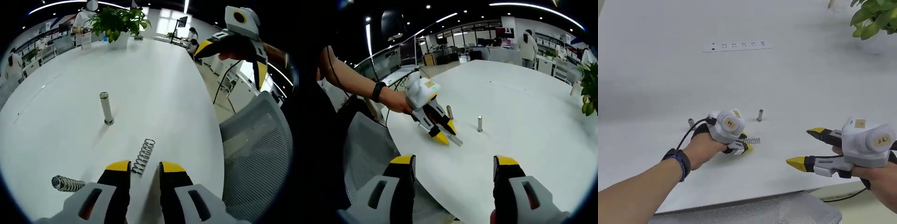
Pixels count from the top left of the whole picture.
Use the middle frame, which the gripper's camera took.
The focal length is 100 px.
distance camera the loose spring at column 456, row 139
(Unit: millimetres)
286 mm.

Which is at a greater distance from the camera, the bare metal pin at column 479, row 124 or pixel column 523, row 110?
Pixel column 523, row 110.

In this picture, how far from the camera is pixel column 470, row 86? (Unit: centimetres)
54.1 cm.

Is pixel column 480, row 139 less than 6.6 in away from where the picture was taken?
No.

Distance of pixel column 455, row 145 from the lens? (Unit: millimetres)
272 mm.

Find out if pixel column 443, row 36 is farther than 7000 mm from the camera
No.

